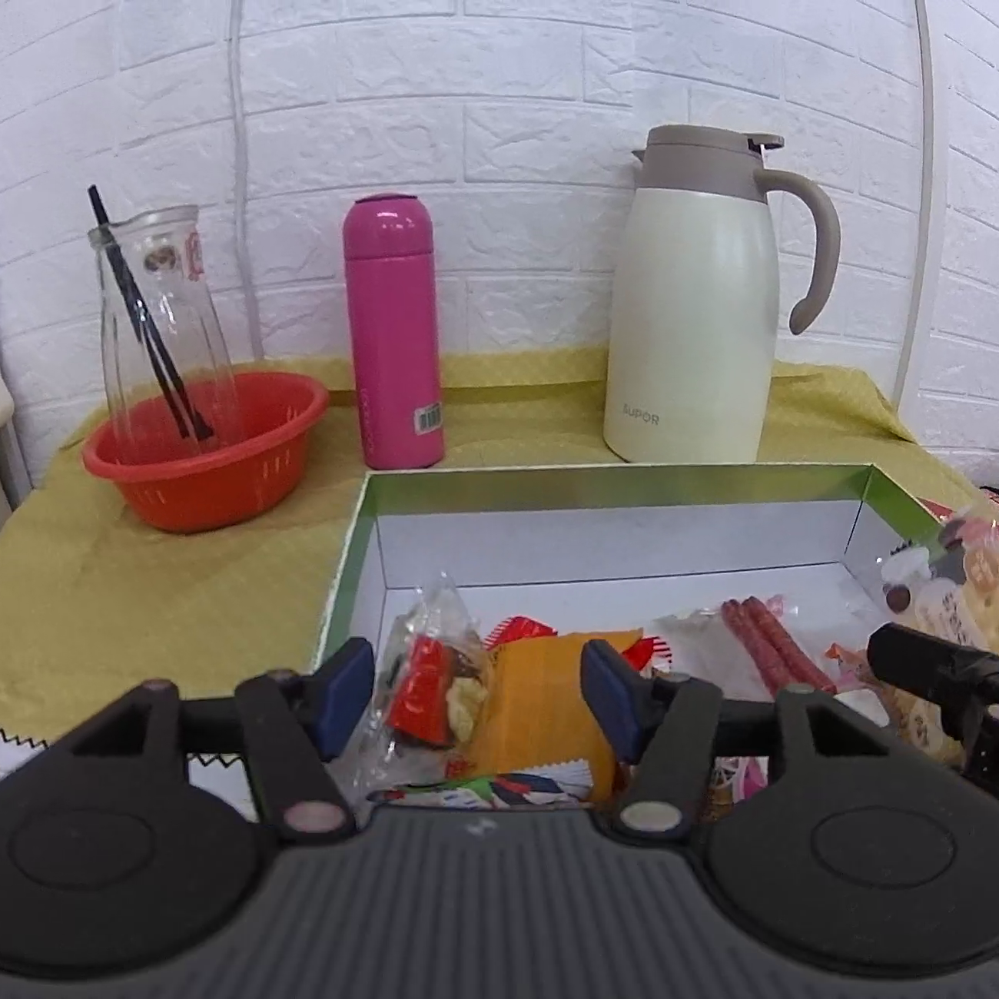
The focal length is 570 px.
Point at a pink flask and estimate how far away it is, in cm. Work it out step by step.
Location: (392, 331)
Endpoints: (349, 334), (438, 329)
Size in the image = sqrt((438 - 349)^2 + (334 - 329)^2) = 89 px
Actual size: about 6.4 cm
Depth = focal length * actual size / size in the image = 570 * 6.4 / 89 = 41.0 cm
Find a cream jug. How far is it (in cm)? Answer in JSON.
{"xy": [691, 308], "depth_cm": 36.2}
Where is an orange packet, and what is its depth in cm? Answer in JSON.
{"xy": [538, 700], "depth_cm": 19.0}
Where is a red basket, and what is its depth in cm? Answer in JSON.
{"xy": [207, 462], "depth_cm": 30.4}
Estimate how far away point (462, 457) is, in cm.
44.0
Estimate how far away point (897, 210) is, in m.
0.424
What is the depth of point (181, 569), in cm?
31.2
